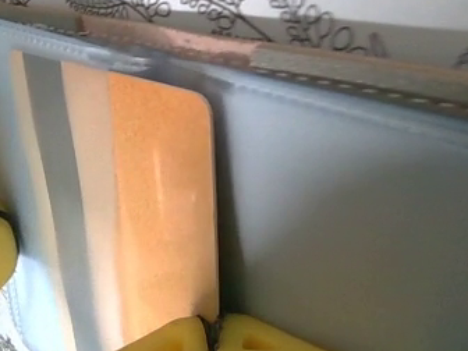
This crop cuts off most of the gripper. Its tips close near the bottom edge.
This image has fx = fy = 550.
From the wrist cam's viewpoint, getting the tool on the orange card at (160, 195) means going up.
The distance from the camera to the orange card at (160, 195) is 90 mm.
